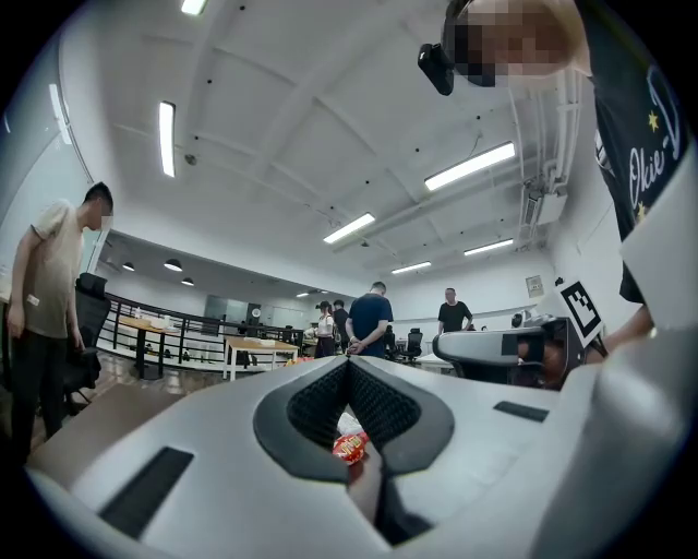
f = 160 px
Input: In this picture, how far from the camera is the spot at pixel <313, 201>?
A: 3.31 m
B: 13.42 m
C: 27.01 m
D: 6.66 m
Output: A
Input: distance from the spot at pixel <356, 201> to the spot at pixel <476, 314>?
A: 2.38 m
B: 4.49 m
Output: B
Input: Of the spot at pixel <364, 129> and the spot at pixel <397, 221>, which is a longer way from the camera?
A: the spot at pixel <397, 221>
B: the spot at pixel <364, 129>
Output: A
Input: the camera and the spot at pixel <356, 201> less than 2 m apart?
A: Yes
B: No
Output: B
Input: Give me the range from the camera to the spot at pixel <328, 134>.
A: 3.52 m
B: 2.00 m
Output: B
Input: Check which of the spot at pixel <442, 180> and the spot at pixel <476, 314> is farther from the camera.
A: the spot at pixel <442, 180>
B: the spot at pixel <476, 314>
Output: B
